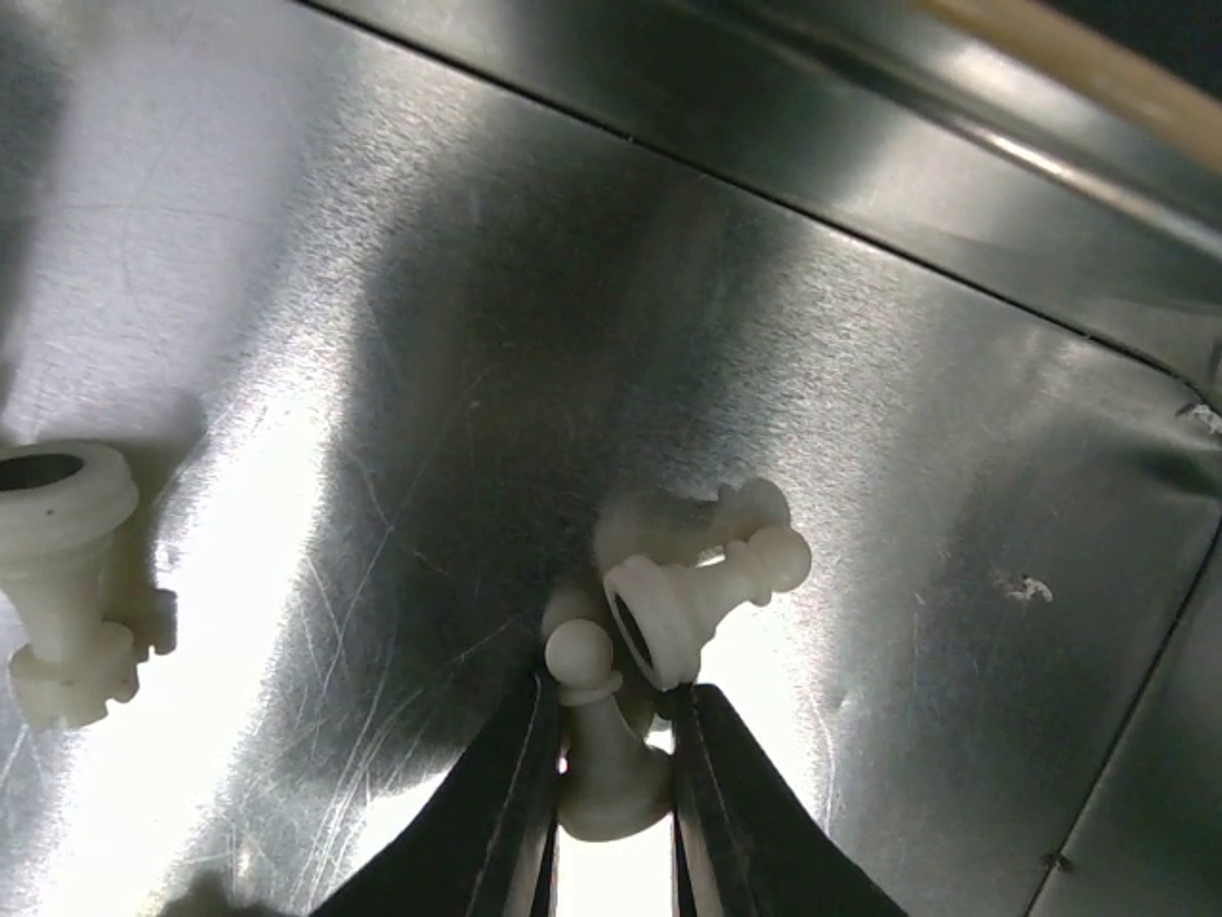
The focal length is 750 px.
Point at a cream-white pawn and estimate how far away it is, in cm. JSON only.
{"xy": [617, 778], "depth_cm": 9.3}
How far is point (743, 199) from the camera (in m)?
0.086
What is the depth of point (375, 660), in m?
0.093
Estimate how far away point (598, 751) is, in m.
0.093
